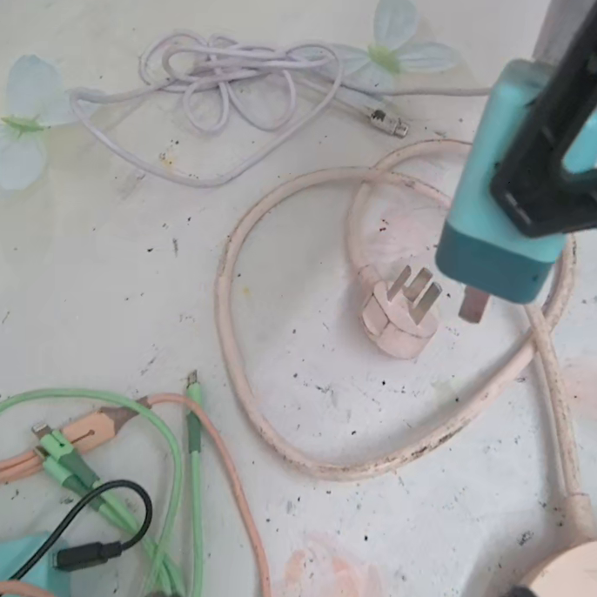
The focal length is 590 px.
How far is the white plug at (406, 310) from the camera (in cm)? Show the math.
True size ≈ 3.6 cm
Edges: (372, 286), (435, 332)
Size in pixels = √((435 - 372)² + (332 - 286)²) = 78 px
Depth = focal length · true size / size in pixels = 590 · 3.6 / 78 = 27.2 cm
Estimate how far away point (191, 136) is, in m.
0.373
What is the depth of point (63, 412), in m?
0.288
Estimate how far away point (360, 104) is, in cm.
38.2
